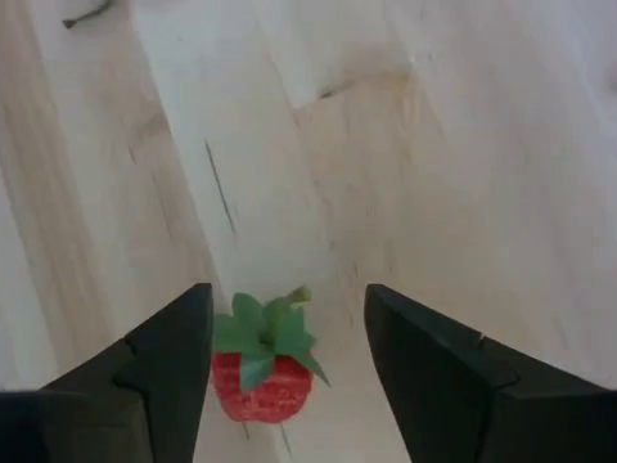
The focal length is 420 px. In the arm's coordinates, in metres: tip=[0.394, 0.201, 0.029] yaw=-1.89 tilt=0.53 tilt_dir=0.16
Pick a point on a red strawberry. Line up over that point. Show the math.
Red strawberry: pixel (261, 383)
Going straight down, the gripper lands at: (317, 296)
Error right in the picture ≈ -0.013 m
Error up in the picture ≈ -0.023 m
Picture right, in the arm's axes = (cos(yaw), sin(yaw)) = (cos(-1.89), sin(-1.89)) = (-0.314, -0.949)
Picture up, in the arm's axes = (-sin(yaw), cos(yaw)) = (0.949, -0.314)
Move = error right × picture right + error up × picture up = -0.013 × (-0.314, -0.949) + (-0.023) × (0.949, -0.314) = (-0.018, 0.020) m
Goal = tip + move = (0.394, 0.201) + (-0.018, 0.020) = (0.376, 0.221) m
Length of the move = √((-0.018)² + 0.020²) = 0.027 m
Already lined up (within 0.02 m)? 0.027 ≥ 0.02, so no
